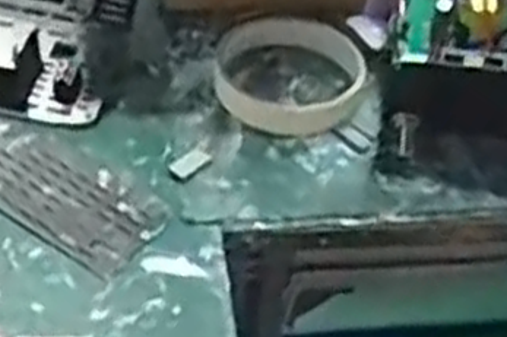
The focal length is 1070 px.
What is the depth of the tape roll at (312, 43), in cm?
60.7
